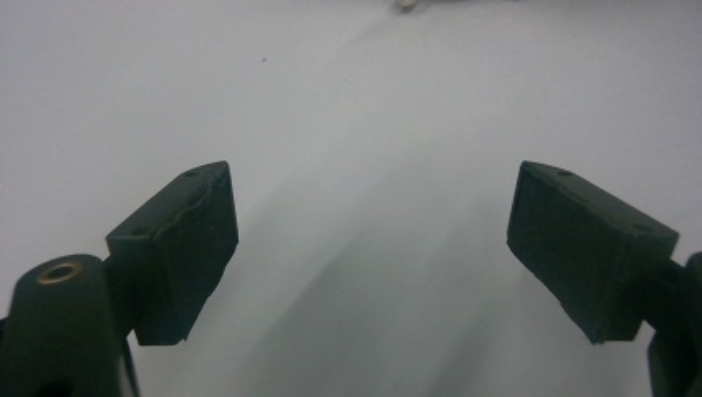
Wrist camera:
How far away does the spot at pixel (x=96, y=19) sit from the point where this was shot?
Around 234 millimetres
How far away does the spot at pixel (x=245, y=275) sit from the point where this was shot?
Around 125 millimetres
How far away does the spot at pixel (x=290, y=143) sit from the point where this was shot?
Around 154 millimetres
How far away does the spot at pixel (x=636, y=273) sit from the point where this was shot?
Around 67 millimetres
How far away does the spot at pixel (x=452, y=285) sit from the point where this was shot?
Around 114 millimetres
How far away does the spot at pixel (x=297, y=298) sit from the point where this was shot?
Around 118 millimetres
